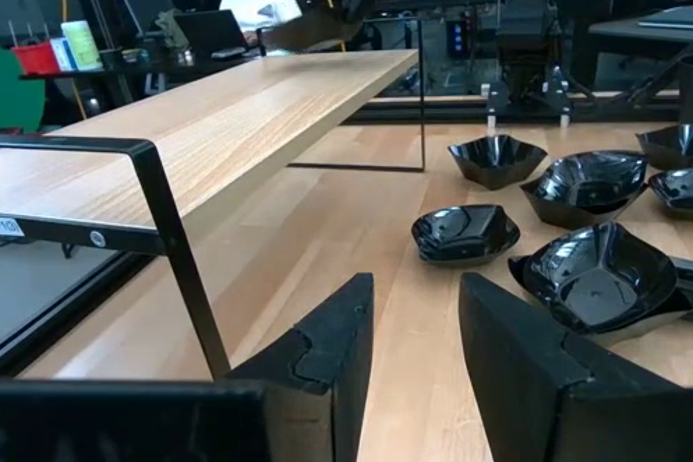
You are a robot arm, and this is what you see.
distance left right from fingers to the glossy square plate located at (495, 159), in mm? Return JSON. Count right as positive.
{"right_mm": 120}
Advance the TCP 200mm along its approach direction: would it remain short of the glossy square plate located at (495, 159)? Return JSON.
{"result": true}
